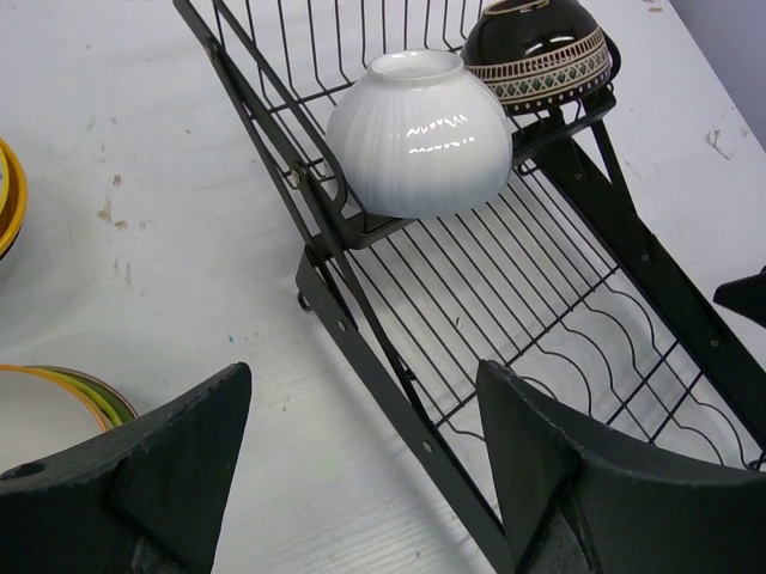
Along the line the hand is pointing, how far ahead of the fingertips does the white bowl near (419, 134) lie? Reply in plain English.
Estimated 148 mm.
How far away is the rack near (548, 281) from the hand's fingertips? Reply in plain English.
approx 333 mm
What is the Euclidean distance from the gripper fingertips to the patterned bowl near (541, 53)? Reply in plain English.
roughly 264 mm
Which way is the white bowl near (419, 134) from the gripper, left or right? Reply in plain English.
Pretty sure it's right.
